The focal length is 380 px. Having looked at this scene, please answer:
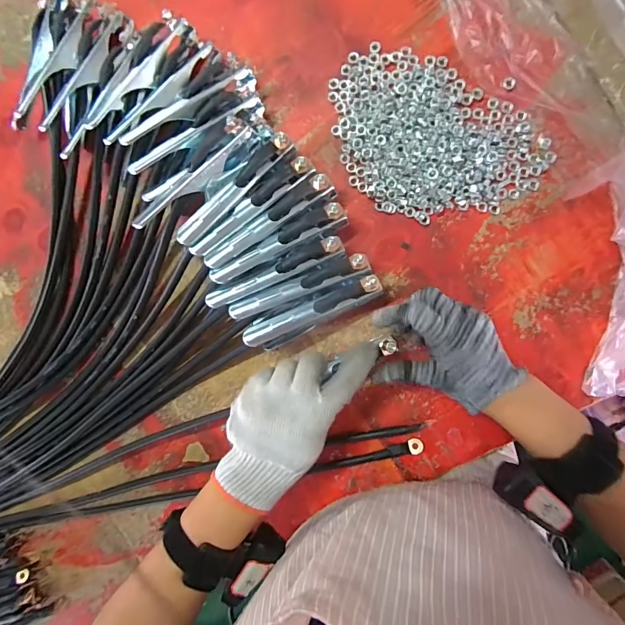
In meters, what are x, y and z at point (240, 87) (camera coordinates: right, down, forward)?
(-0.066, -0.209, 0.353)

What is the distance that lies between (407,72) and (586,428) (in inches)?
13.93

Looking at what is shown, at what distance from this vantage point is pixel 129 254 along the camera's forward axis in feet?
1.354

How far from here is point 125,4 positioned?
0.394 m

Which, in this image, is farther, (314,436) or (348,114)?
(348,114)

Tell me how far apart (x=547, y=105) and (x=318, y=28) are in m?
0.230

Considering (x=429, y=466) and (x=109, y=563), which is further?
(x=109, y=563)

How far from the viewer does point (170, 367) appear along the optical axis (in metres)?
0.424

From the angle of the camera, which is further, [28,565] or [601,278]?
[28,565]

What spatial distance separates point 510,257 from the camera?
37.2cm

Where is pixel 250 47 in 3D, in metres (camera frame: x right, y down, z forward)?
(-0.063, -0.266, 0.383)

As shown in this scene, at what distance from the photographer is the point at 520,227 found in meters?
0.367

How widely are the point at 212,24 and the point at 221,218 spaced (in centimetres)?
20.5

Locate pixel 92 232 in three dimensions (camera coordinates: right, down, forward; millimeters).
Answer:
(-241, -88, 417)

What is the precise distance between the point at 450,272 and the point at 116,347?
1.215 ft

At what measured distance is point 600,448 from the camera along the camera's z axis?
300 millimetres

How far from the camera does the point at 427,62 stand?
35.9 centimetres

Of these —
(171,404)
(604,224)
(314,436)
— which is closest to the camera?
(314,436)

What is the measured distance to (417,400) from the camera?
1.316 feet

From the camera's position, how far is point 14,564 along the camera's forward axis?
1.529ft

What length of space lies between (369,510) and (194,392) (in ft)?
0.750

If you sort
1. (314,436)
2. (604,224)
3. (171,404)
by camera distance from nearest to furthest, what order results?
(314,436)
(604,224)
(171,404)

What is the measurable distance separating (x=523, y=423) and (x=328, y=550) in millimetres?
193
